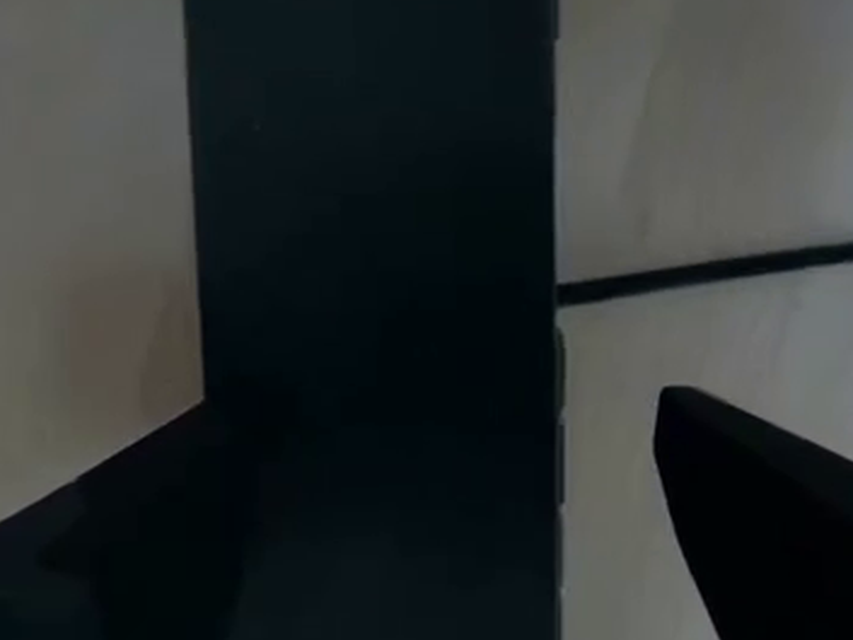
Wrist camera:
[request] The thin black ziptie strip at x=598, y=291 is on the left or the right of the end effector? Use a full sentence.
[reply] With the gripper as reference, the thin black ziptie strip at x=598, y=291 sits to the right.
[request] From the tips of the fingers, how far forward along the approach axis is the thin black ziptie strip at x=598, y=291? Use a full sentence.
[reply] The fingertips would draw even with the thin black ziptie strip at x=598, y=291 after a forward move of 60 mm.
